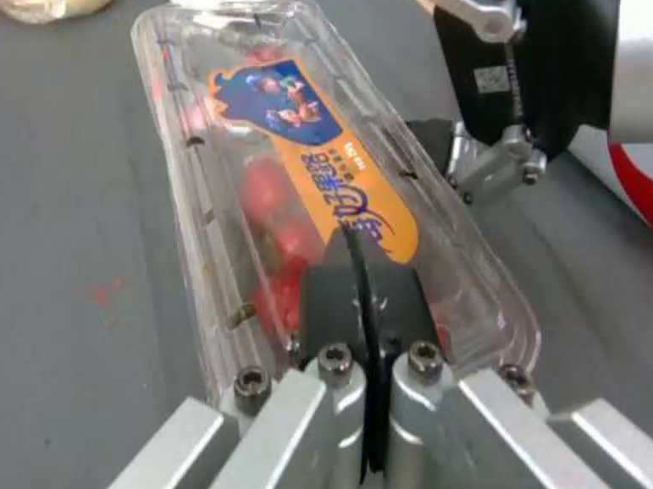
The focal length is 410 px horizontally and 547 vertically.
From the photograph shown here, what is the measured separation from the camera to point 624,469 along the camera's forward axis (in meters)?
0.072

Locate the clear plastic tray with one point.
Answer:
[307,188]

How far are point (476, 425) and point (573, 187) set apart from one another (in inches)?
9.75

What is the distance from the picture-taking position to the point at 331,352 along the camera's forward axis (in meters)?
0.095

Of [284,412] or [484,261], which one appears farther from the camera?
[484,261]

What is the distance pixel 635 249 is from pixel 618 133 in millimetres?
180

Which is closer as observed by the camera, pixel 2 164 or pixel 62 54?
pixel 2 164

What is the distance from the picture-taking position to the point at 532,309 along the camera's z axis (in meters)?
0.199

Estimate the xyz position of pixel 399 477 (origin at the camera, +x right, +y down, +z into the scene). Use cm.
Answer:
(1.7, 4.1, 9.5)

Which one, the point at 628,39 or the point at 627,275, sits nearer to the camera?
the point at 628,39

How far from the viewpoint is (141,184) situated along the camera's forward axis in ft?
0.615

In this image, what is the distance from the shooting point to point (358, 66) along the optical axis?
1.021 ft

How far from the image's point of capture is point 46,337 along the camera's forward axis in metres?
0.135

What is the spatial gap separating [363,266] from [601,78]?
0.070m

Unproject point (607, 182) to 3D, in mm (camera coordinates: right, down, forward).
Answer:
(190, -31, 283)

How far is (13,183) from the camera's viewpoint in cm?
17.0

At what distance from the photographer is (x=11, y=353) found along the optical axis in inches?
5.07

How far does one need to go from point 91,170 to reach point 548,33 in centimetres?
18.3
